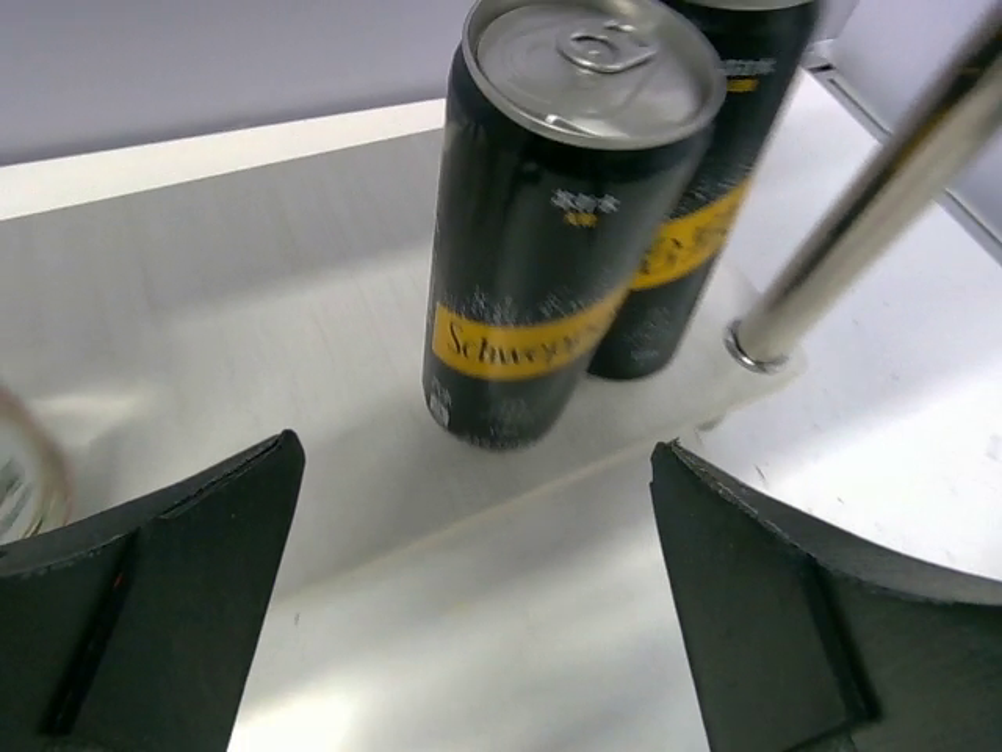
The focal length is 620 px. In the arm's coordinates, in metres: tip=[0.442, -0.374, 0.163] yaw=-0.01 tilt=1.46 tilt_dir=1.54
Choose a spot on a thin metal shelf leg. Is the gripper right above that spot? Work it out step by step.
Thin metal shelf leg: pixel (877, 188)
Where the gripper would land: (436, 596)
Error right in the picture ≈ 0.124 m
Error up in the picture ≈ 0.091 m
Picture right, in the arm's axes = (cos(yaw), sin(yaw)) = (cos(-0.01), sin(-0.01)) = (1.000, -0.010)
Picture up, in the arm's axes = (-sin(yaw), cos(yaw)) = (0.010, 1.000)
Move = error right × picture right + error up × picture up = 0.124 × (1.000, -0.010) + 0.091 × (0.010, 1.000) = (0.125, 0.090) m
New position = tip + move = (0.442, -0.374) + (0.125, 0.090) = (0.567, -0.284) m
Distance to move = √(0.125² + 0.090²) = 0.154 m
Lined up (within 0.02 m)? 0.154 ≥ 0.02, so no
